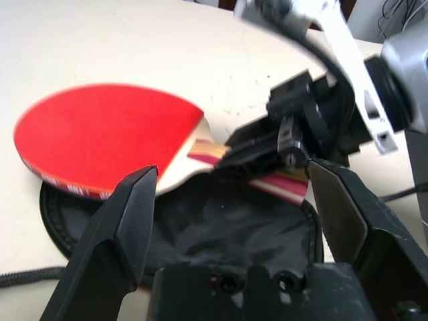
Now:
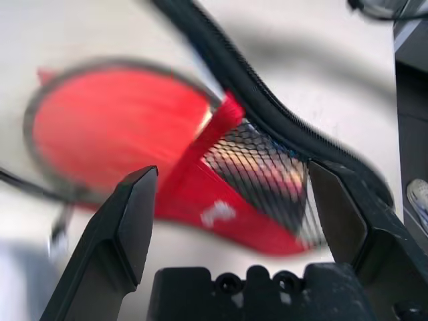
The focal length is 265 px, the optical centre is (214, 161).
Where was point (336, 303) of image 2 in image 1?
on the gripper
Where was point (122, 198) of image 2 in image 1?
on the gripper
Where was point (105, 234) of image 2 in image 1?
on the gripper
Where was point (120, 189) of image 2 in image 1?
on the gripper
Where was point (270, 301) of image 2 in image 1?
on the gripper
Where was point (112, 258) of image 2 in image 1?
on the gripper
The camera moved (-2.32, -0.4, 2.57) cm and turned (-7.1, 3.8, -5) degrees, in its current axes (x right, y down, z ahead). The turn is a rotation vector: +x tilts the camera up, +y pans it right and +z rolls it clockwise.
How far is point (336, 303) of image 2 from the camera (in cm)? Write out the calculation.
Same point in image 1: it moves with the camera, so can't triangulate
Depth by eye: about 5.5 cm
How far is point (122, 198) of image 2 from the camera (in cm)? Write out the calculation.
Same point in image 1: it moves with the camera, so can't triangulate
Depth by eye: about 9.3 cm
